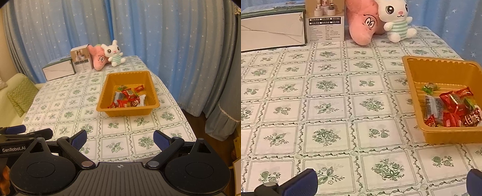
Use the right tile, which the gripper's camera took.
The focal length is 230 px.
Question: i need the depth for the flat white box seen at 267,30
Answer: 71.8 cm

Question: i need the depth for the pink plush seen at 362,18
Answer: 77.1 cm

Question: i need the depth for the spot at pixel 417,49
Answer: 75.8 cm

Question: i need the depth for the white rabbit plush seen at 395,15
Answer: 74.5 cm

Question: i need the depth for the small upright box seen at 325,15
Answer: 74.2 cm

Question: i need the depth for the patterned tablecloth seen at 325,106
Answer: 50.8 cm

